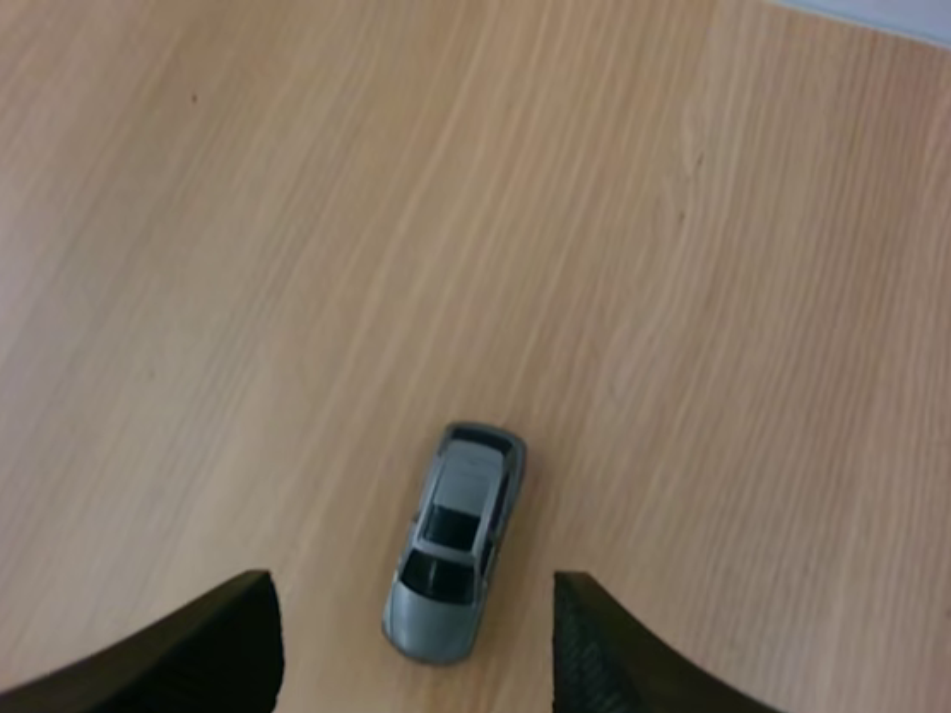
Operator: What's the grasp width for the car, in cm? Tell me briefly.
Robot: roughly 2.5 cm
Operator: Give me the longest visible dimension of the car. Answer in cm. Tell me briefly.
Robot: Roughly 6.7 cm.
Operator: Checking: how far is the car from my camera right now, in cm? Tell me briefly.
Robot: Looks like 17.9 cm.
